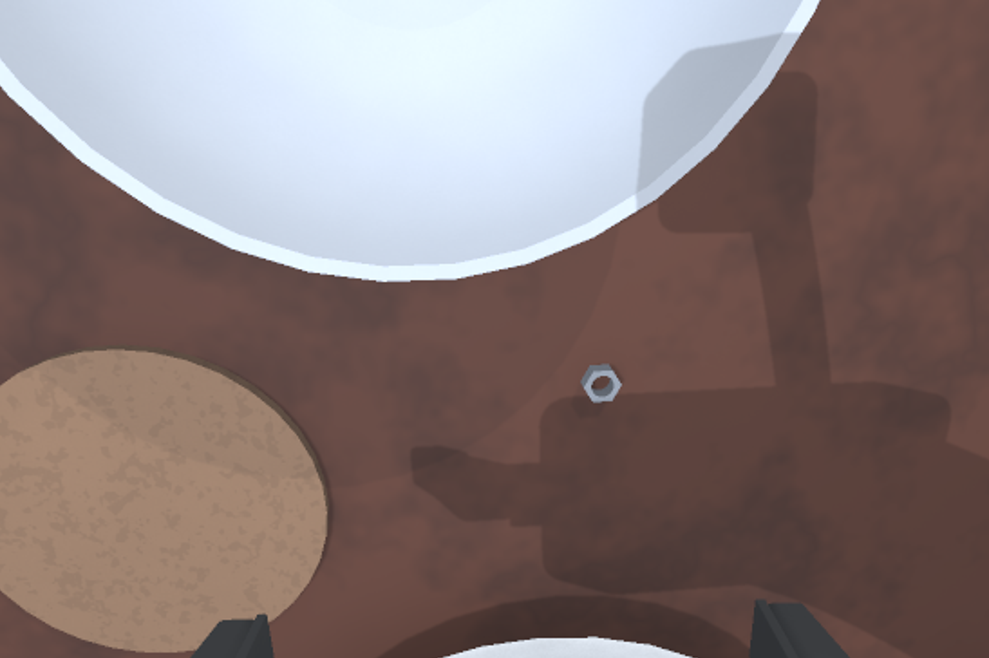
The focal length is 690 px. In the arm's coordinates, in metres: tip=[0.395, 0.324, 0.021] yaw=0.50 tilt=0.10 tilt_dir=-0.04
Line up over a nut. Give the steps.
Nut: at (593, 376)
Spot straight below the gripper: (483, 424)
Error right in the image ≈ 0.032 m
Error up in the image ≈ 0.015 m
Image right, in the arm's axes = (cos(yaw), sin(yaw)) = (cos(0.50), sin(0.50)) = (0.878, 0.479)
Image up, in the arm's axes = (-sin(yaw), cos(yaw)) = (-0.479, 0.878)
Move = error right × image right + error up × image up = 0.032 × (0.878, 0.479) + 0.015 × (-0.479, 0.878) = (0.021, 0.028) m
Goal = tip + move = (0.395, 0.324) + (0.021, 0.028) = (0.416, 0.352) m
Distance to move = √(0.021² + 0.028²) = 0.035 m
Lined up before moving (within 0.02 m)? 0.035 ≥ 0.02, so no
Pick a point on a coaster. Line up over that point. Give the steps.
Coaster: at (138, 498)
Spot straight below the gripper: (483, 424)
Error right in the image ≈ -0.100 m
Error up in the image ≈ -0.014 m
Image right, in the arm's axes = (cos(yaw), sin(yaw)) = (cos(0.50), sin(0.50)) = (0.878, 0.479)
Image up, in the arm's axes = (-sin(yaw), cos(yaw)) = (-0.479, 0.878)
Move = error right × image right + error up × image up = -0.100 × (0.878, 0.479) + (-0.014) × (-0.479, 0.878) = (-0.081, -0.060) m
Goal = tip + move = (0.395, 0.324) + (-0.081, -0.060) = (0.314, 0.264) m
Distance to move = √((-0.081)² + (-0.060)²) = 0.101 m
Lined up before moving (within 0.02 m)? 0.101 ≥ 0.02, so no
